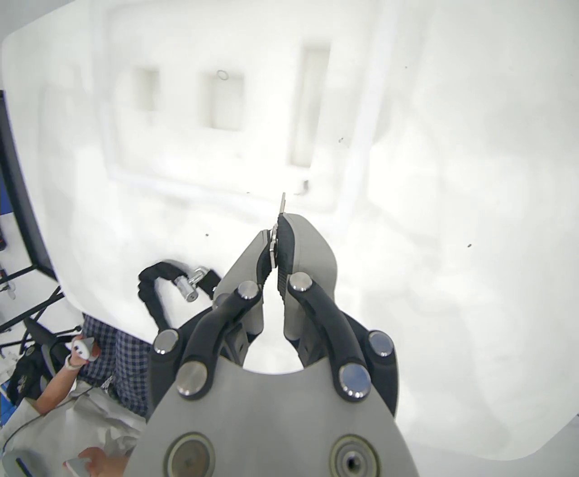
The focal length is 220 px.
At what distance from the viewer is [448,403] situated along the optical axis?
0.891 ft

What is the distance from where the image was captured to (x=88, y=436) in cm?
56.5

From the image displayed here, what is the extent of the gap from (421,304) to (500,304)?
0.080 m

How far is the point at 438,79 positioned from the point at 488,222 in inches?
5.49

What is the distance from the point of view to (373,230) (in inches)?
9.12

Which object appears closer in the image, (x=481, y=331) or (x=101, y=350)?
(x=481, y=331)

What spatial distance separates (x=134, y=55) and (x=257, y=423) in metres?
0.316

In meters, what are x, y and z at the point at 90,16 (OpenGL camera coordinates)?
(-0.241, 0.269, -0.240)

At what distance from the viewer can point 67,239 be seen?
0.431 metres

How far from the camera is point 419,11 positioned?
0.156m

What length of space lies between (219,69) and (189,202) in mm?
165

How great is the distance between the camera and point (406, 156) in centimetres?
19.7

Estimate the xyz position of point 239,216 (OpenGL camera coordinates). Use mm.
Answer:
(-54, 15, -278)

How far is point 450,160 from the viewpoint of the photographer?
18.7 cm

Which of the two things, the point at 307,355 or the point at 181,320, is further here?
the point at 181,320

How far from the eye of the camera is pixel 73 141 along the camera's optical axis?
0.327 m

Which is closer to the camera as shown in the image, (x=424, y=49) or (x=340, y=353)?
(x=340, y=353)

